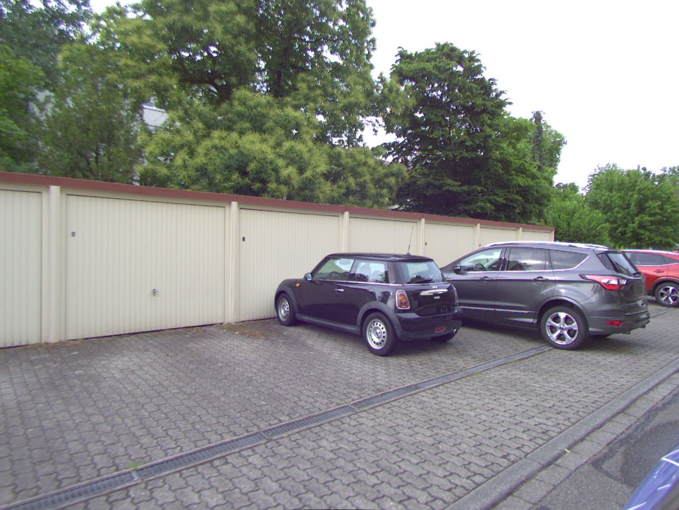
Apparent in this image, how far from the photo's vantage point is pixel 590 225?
31.9m

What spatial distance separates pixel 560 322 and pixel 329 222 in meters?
5.08

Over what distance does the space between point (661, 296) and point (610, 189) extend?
132 feet

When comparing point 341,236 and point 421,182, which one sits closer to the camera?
point 341,236

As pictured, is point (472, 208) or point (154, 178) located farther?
point (472, 208)

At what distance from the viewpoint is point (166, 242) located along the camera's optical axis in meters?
7.30

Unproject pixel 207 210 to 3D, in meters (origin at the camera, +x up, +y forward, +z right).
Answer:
(0.79, 7.79, -2.45)

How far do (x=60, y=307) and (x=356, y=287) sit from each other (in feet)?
14.6

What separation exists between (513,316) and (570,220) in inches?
1139

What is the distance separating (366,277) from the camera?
690cm

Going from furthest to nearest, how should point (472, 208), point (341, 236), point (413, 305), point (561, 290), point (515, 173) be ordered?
point (515, 173), point (472, 208), point (341, 236), point (561, 290), point (413, 305)

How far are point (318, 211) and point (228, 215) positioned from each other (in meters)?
2.21

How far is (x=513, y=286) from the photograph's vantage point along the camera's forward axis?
7466 millimetres

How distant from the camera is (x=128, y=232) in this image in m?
6.89

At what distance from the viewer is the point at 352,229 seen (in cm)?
1015

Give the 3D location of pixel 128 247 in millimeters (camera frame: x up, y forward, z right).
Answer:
(121, 6898, -3471)

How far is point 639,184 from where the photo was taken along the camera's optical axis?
40775mm

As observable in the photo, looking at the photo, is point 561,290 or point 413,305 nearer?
point 413,305

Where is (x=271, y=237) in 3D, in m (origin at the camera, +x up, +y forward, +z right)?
(0.35, 8.68, -1.40)

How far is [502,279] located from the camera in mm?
7607

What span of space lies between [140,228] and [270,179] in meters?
4.51

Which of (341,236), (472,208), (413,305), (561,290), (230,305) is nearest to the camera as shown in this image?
(413,305)

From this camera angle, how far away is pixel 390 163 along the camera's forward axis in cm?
1566
